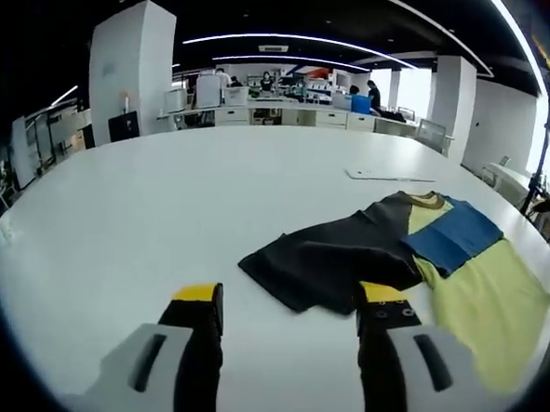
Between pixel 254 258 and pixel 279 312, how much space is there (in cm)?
6.2

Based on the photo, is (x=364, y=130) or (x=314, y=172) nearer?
(x=314, y=172)

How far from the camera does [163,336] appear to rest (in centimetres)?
6.0

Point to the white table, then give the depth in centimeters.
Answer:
(148,207), 29.3 centimeters

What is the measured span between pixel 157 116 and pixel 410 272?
2.531 m

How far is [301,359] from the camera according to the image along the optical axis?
0.118m

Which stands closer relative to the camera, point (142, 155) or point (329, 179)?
point (329, 179)

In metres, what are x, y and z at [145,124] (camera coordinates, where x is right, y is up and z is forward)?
(-1.484, 0.915, 1.741)

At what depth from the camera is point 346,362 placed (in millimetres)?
111

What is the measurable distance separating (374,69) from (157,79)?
6.739m

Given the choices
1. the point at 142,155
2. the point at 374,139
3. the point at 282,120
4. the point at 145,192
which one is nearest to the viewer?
the point at 145,192

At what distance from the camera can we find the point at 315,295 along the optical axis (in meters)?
0.167

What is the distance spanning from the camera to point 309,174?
0.408 m

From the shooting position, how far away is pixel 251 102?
2.316 metres

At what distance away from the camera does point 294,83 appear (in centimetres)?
493.1

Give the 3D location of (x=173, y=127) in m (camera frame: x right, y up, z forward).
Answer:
(-1.326, 1.000, 2.166)

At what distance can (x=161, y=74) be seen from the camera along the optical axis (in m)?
1.822

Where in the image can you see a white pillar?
[129,68]

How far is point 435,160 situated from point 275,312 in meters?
0.887

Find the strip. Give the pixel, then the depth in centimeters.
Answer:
(385,175), 42.3 centimeters

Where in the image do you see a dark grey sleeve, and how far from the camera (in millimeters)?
(329, 259), 190 millimeters
